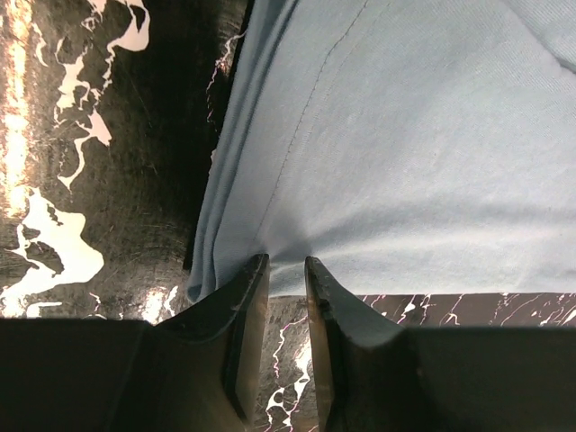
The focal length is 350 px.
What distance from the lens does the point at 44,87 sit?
91 mm

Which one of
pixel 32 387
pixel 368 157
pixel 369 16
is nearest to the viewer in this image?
pixel 32 387

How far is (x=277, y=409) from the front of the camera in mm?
233

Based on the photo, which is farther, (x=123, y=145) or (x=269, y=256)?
(x=269, y=256)

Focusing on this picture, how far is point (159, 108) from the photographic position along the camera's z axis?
4.10 inches

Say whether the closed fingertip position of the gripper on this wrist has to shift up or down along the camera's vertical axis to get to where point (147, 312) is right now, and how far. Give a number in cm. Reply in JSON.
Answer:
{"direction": "down", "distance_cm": 2.0}

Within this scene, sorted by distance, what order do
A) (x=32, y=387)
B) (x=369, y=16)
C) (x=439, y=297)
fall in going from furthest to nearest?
(x=439, y=297) > (x=369, y=16) > (x=32, y=387)

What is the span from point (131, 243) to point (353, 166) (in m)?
0.09

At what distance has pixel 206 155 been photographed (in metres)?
0.12

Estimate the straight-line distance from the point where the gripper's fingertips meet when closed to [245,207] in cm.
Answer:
3.1

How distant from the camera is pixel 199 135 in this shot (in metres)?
0.11

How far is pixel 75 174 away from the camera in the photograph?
10.6cm

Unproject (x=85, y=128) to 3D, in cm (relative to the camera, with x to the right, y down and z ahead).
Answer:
(-5.8, -2.6, 10.0)

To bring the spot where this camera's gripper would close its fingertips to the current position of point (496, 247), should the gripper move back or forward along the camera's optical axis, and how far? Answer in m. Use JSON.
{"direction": "forward", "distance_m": 0.069}

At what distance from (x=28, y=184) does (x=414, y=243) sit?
0.553 feet

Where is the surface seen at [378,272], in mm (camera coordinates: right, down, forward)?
(48, 28, 188)

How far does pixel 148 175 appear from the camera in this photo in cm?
11.4

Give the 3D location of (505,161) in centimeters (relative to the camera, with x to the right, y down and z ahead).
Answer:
(11.2, -3.0, 18.0)

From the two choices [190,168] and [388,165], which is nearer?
[190,168]

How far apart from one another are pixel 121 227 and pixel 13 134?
1.60 inches

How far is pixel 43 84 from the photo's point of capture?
3.56 inches

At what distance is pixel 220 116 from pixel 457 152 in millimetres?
114

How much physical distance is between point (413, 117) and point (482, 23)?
39mm

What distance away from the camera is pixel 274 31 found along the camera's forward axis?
0.339 feet

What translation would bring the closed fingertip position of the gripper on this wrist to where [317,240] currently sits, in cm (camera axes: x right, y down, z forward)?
(1.5, -1.0, 1.1)

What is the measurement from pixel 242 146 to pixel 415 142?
3.05 inches

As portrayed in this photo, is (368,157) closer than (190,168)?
No
